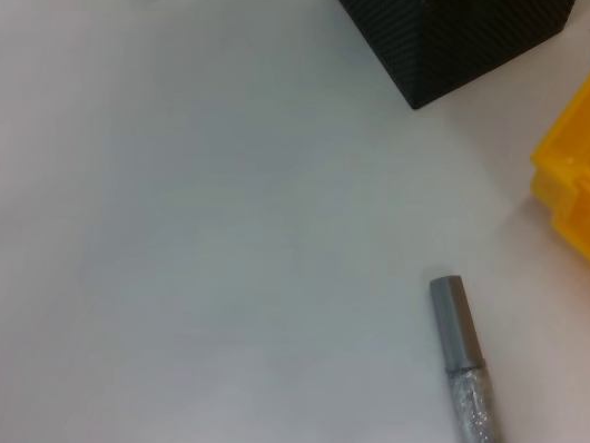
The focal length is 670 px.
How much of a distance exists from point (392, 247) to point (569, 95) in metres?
0.09

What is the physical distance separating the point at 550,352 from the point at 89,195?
0.616 ft

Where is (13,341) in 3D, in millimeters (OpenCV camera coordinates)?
(-107, 46, 265)

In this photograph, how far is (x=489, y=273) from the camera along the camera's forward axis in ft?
0.81

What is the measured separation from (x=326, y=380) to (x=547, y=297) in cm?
8.4

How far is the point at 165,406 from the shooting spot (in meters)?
0.25

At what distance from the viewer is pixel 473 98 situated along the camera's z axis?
269 mm

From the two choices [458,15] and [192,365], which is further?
[192,365]

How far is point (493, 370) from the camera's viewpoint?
9.27 inches

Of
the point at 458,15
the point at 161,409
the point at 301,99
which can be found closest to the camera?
the point at 458,15

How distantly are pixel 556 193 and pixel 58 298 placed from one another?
0.613 feet

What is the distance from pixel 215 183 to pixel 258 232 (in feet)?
0.09

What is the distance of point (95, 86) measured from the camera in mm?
298

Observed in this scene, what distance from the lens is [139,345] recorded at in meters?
0.26

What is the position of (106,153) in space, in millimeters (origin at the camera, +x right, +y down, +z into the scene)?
(-79, -29, 286)

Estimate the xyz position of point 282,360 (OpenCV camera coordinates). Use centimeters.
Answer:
(-0.5, 5.1, 24.7)

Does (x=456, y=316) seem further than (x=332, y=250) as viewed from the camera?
No

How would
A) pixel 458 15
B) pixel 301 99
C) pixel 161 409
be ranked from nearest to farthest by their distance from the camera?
pixel 458 15, pixel 161 409, pixel 301 99

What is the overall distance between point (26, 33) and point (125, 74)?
0.05m

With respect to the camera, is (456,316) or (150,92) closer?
(456,316)

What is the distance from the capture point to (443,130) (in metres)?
0.27

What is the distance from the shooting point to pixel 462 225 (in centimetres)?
25.3

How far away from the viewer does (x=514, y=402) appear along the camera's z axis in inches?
9.10
